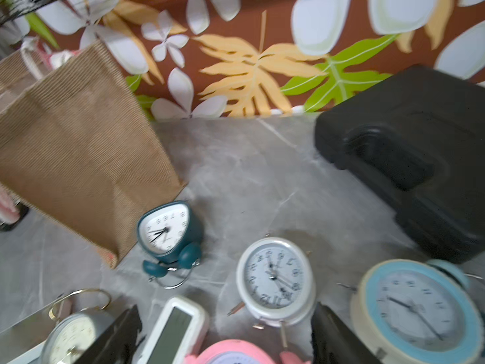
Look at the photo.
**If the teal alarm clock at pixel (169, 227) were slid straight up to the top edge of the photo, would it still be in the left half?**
Yes.

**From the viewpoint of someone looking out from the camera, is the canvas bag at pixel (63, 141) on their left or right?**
Left.

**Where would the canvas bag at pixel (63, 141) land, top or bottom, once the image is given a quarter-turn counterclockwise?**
Bottom.

